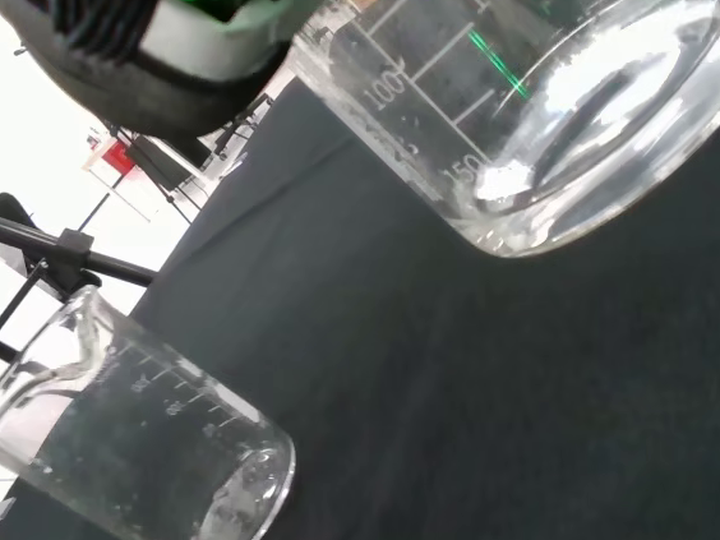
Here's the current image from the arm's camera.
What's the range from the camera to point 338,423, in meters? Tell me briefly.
From the lens, point 338,423 is about 0.288 meters away.
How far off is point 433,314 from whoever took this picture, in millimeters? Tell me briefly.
The depth of point 433,314 is 290 millimeters.
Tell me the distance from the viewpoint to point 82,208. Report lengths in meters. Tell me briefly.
The depth of point 82,208 is 5.943 meters.
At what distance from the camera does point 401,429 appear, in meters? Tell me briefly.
In camera coordinates, point 401,429 has a depth of 0.253 meters.
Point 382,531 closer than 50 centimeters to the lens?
Yes.
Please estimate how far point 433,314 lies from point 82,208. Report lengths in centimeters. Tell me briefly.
Point 433,314 and point 82,208 are 605.3 centimeters apart.
